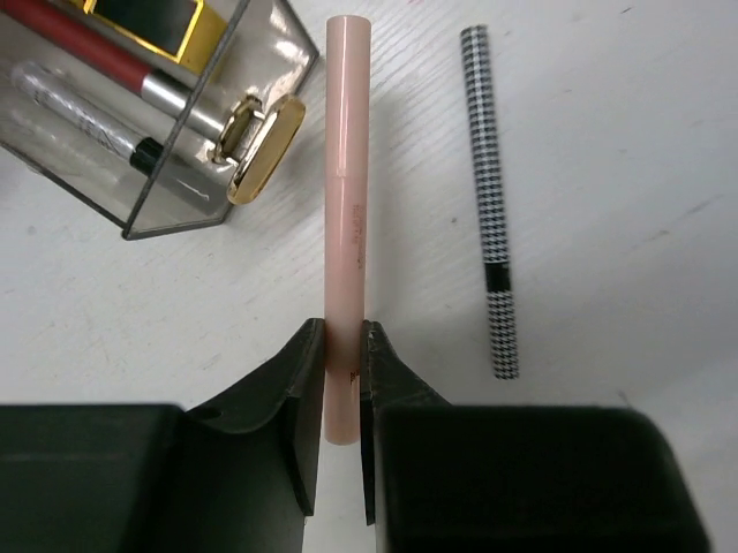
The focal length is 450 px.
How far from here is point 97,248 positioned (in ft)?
0.650

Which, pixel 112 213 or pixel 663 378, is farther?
pixel 663 378

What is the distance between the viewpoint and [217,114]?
129mm

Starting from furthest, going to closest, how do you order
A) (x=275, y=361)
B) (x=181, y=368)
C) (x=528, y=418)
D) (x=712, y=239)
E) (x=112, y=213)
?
(x=181, y=368)
(x=712, y=239)
(x=112, y=213)
(x=275, y=361)
(x=528, y=418)

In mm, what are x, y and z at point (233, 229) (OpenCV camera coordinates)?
(-53, -21, 188)

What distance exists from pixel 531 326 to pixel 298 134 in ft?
0.387

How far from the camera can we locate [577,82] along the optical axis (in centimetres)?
16.0

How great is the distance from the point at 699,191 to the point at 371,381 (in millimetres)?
146

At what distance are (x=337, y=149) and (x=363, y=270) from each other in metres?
0.037

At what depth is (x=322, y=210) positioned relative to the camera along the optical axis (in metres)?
0.180

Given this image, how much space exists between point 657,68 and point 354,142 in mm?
113

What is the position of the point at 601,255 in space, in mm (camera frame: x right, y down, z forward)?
(90, -10, 168)

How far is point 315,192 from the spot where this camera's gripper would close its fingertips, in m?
0.061

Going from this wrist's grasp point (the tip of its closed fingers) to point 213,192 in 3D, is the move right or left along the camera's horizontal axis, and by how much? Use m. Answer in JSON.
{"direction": "left", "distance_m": 0.046}

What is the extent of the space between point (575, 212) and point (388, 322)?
82mm

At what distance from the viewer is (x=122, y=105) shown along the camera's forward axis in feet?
0.609

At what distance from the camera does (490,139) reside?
0.529 ft

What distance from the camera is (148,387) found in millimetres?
206

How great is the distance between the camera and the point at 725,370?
16.8 centimetres

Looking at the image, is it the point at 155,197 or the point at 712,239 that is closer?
the point at 155,197

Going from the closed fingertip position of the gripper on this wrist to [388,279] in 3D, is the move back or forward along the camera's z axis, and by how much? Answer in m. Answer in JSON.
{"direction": "forward", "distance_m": 0.032}

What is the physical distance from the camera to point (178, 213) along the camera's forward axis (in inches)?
5.59

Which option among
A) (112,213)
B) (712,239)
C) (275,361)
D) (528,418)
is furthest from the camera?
(712,239)

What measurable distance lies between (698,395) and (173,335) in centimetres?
21.4

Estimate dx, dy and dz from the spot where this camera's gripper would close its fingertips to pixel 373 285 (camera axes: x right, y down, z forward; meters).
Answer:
(0.010, -0.015, 0.033)

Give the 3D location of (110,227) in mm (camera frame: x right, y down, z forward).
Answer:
(-109, -23, 196)

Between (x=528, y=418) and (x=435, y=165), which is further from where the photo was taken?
(x=435, y=165)
